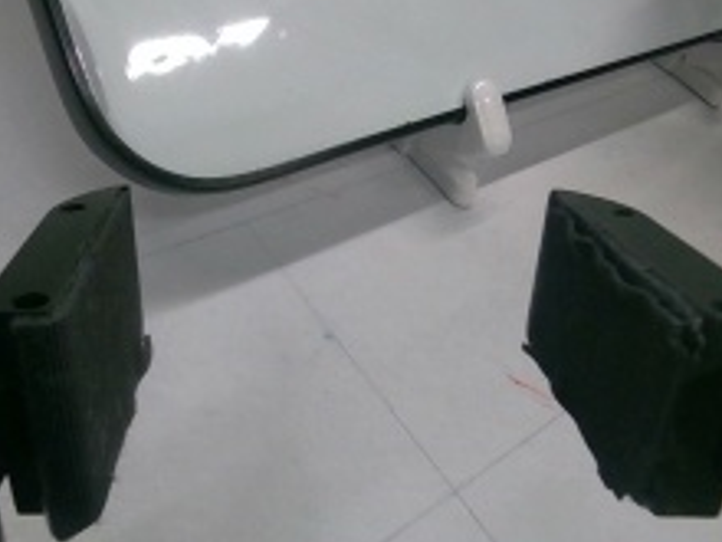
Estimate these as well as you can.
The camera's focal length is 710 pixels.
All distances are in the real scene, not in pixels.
Distance of the spot at pixel [83, 18] relative to the spot at pixel [18, 37]?
9.3 centimetres
What's the depth of the spot at pixel [697, 438] in this frame?
8.6 centimetres
Which one is less deep in the scene, the spot at pixel [323, 14] or the spot at pixel [280, 530]?
the spot at pixel [280, 530]
Which is nearer to us in this shot, the spot at pixel [83, 18] or the spot at pixel [18, 37]?
the spot at pixel [83, 18]
